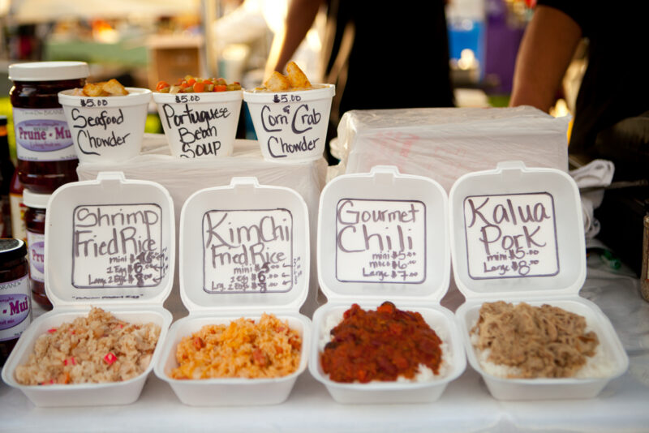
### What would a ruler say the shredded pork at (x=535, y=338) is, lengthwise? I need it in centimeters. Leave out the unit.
12.4

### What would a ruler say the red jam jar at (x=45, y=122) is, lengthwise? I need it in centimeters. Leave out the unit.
15.1

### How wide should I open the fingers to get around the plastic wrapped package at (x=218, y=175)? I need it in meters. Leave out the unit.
0.277

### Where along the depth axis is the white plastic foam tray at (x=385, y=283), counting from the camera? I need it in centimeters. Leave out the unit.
101.9

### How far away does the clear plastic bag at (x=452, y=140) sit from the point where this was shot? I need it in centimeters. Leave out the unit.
102.6

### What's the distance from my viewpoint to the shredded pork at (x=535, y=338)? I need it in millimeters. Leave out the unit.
894

